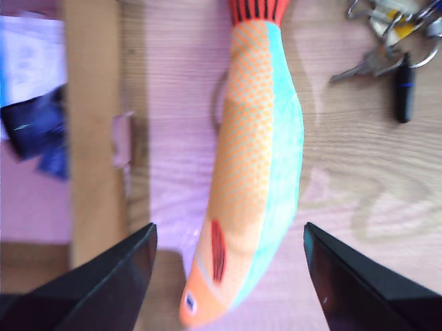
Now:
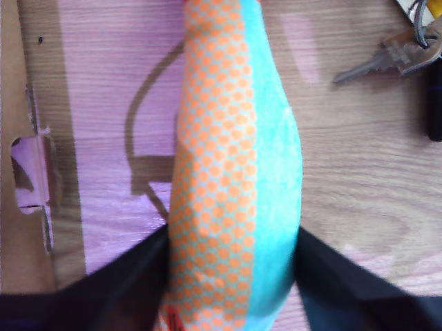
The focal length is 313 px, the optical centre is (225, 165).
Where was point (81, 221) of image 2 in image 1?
[150, 177]
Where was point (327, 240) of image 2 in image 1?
[324, 194]
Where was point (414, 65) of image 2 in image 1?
[383, 69]
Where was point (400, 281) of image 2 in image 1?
[378, 226]
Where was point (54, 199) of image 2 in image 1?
[133, 161]
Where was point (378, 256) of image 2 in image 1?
[361, 207]
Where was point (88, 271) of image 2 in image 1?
[150, 214]
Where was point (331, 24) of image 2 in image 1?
[329, 43]
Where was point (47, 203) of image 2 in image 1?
[128, 163]
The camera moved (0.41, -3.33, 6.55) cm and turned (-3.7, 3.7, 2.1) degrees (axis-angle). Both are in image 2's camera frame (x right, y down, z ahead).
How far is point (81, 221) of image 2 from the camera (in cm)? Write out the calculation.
In image 1: (150, 177)
Lens distortion: small
Without the rotation = (150, 177) rotated by (3.7, -3.7, -2.1) degrees = (128, 160)
Disparity in y = 160 - 221 = -61 px
Pixels from centre = 160 - 165 = -5 px
Depth = (focal length * move down - pixels from centre * move ahead) / disparity = (313 * (-3.33) - (-5) * 6.55) / (-61) = (-1042.29 - (-32.75)) / (-61) = -1009.54 / (-61) = 16.5 cm
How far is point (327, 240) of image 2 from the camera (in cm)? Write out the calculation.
In image 1: (324, 194)
Lens distortion: small
Without the rotation = (324, 194) rotated by (3.7, -3.7, -2.1) degrees = (302, 170)
Disparity in y = 170 - 240 = -70 px
Pixels from centre = 170 - 165 = 5 px
Depth = (focal length * move down - pixels from centre * move ahead) / disparity = (313 * (-3.33) - 5 * 6.55) / (-70) = (-1042.29 - 32.75) / (-70) = -1075.04 / (-70) = 15.4 cm
